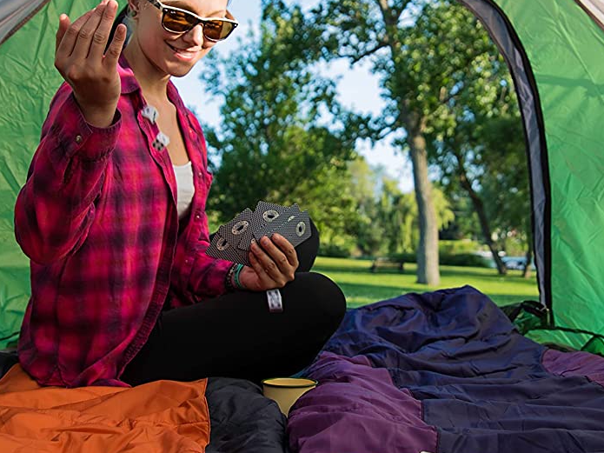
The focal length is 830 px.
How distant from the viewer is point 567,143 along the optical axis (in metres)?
2.88

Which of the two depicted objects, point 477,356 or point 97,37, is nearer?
point 97,37

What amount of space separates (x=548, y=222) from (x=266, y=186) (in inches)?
444

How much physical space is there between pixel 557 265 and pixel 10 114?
6.43 ft

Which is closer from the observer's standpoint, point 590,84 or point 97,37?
point 97,37

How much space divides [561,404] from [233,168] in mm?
12727

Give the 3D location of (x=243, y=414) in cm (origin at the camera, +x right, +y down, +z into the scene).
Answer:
(-9, 31, 143)

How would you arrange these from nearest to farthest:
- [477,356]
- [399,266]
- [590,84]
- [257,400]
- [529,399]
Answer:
[257,400] → [529,399] → [477,356] → [590,84] → [399,266]

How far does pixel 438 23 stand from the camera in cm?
1168

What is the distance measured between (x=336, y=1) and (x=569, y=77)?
964 centimetres

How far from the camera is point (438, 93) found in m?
11.8

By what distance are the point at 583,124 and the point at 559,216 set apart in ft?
1.10

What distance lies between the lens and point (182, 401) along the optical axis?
1.52 metres

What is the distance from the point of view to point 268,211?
1919mm

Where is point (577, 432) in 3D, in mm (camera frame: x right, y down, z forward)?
(447, 332, 1344)

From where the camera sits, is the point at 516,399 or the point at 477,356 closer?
the point at 516,399

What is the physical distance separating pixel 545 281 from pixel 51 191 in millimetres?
2001

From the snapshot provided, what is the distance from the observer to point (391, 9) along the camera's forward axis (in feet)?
39.4

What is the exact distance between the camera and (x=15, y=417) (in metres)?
1.37

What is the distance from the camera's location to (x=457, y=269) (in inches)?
589

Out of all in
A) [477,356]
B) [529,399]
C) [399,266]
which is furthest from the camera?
[399,266]

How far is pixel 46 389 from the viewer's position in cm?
159

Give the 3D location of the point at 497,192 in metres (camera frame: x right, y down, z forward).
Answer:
(3.80, -0.66, 15.81)
